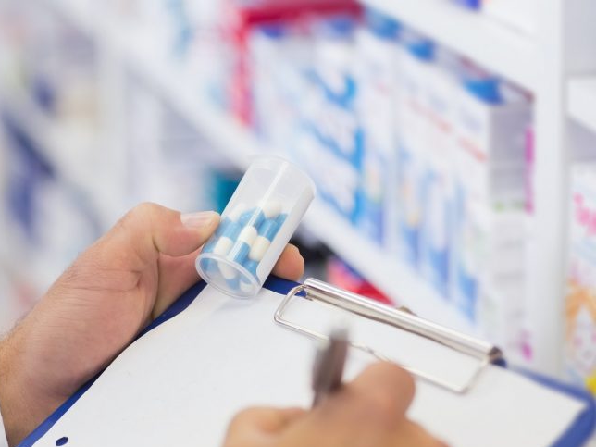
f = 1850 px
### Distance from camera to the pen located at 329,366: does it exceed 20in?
Yep.

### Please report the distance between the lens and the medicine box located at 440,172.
Around 43.0in.

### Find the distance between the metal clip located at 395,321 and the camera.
Around 33.8in.

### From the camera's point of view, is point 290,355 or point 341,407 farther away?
Point 290,355.

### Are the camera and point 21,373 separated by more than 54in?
Nope.

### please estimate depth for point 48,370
Around 38.3in.

